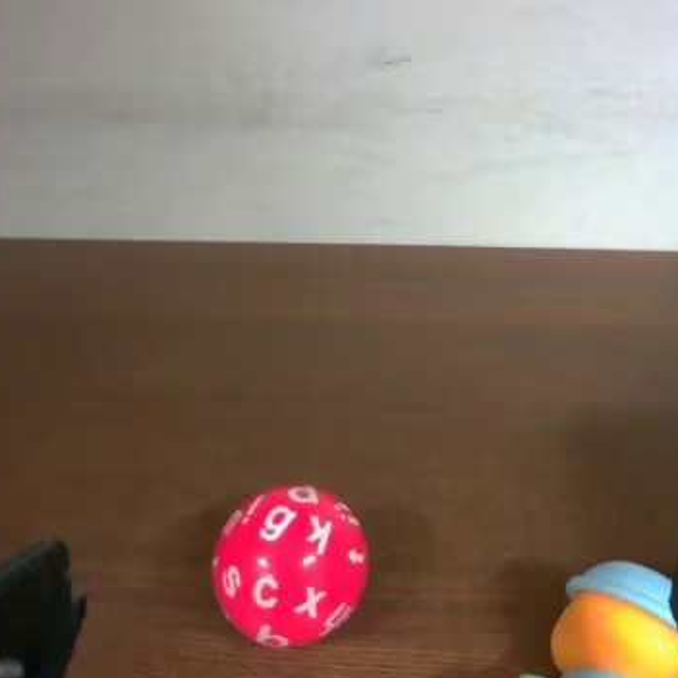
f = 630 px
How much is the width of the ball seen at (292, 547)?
61 millimetres
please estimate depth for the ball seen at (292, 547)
239 millimetres
